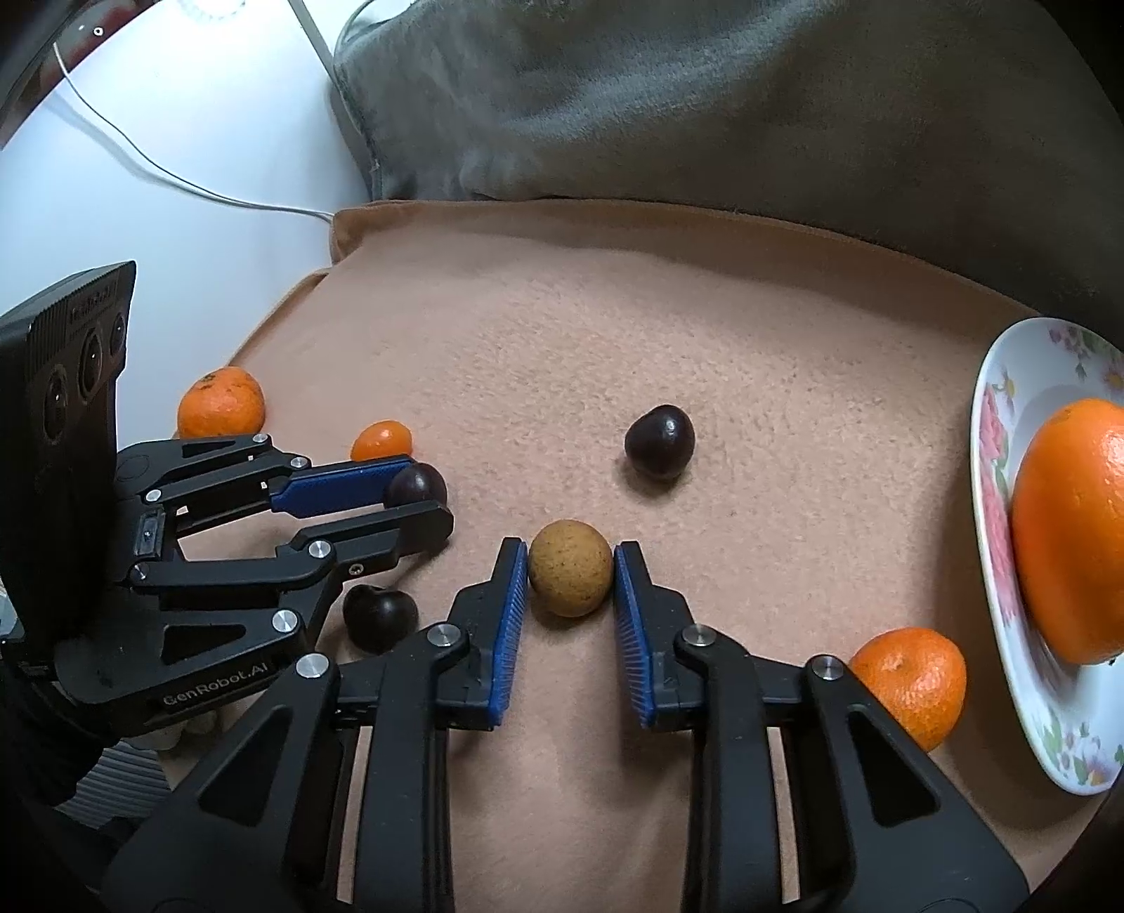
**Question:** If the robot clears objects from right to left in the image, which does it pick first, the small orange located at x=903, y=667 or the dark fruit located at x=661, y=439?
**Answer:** the small orange

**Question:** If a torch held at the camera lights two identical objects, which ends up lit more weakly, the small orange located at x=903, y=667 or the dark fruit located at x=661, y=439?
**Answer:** the dark fruit

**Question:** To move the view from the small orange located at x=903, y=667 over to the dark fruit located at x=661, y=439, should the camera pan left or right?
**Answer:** left

